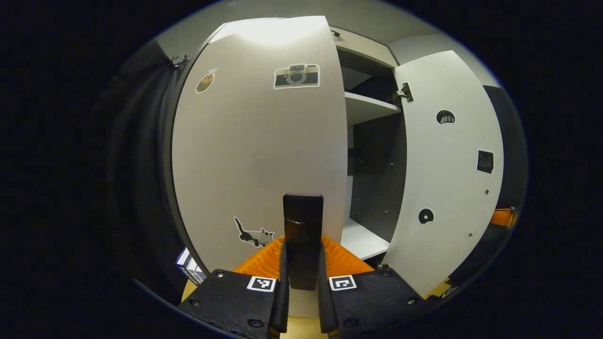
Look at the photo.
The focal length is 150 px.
> Find the white bottom board and give the pixel. Write "null" for anything that's not in the picture.
(360, 240)
> Judging by depth only, is the surface at (250, 127) nearer to the viewer than the surface at (351, 262)?
no
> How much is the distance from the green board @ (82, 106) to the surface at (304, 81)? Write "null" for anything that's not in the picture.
null
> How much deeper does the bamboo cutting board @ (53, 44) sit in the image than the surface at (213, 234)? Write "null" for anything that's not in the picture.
null
> Tell me if the surface at (256, 150) is nearer to the camera than 5 centimetres.
no
